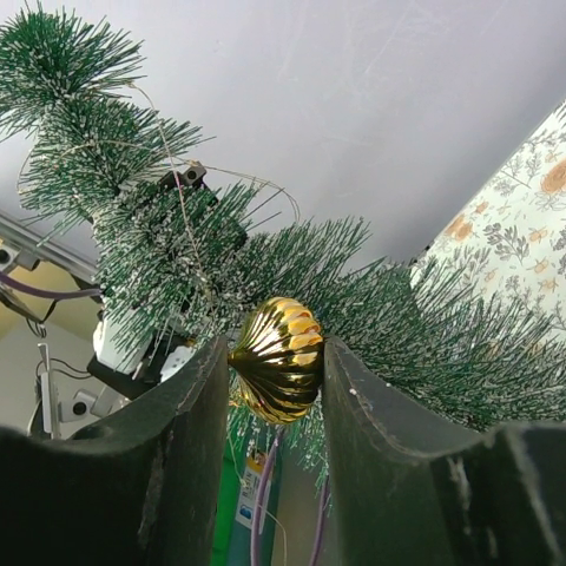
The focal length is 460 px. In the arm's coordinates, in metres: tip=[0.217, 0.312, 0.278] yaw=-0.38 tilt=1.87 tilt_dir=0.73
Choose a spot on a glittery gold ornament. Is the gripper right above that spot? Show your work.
Glittery gold ornament: pixel (277, 356)
Where the gripper would land: (272, 348)
Gap right in the picture ≈ 0.004 m
Gap up in the picture ≈ -0.012 m
Picture right, in the arm's axes = (cos(yaw), sin(yaw)) = (cos(-0.38), sin(-0.38)) = (0.929, -0.371)
Picture up, in the arm's axes = (-sin(yaw), cos(yaw)) = (0.371, 0.929)
Move = gap right × picture right + gap up × picture up = 0.004 × (0.929, -0.371) + (-0.012) × (0.371, 0.929) = (-0.001, -0.013) m
Target = tip + move = (0.217, 0.312) + (-0.001, -0.013) = (0.216, 0.299) m
Distance to move = √((-0.001)² + (-0.013)²) = 0.013 m
Lined up (within 0.02 m)? 0.013 < 0.02, so yes
